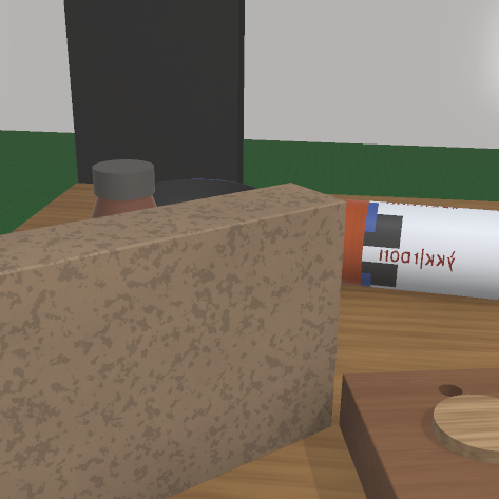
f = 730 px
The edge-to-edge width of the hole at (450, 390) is 11 mm.
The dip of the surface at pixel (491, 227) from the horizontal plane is 34 degrees.
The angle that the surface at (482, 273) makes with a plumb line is 7 degrees.
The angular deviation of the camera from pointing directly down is 70 degrees.
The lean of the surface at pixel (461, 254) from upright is 16 degrees.
